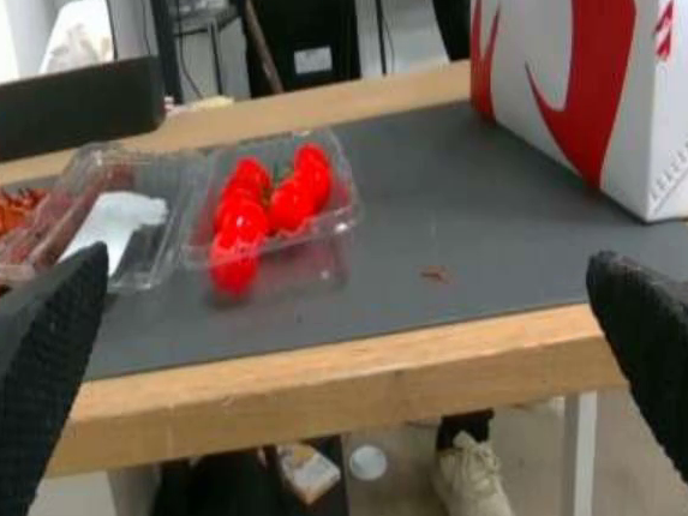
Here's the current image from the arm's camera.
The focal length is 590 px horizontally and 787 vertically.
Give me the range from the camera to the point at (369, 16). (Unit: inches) 105.6 inches.
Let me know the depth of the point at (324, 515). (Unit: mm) 1234 millimetres.
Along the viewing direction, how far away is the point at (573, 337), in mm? 308 millimetres.
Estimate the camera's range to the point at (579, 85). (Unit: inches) 16.2 inches.
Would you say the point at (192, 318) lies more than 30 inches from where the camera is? No.
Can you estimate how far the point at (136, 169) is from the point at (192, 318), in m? 0.168 metres.
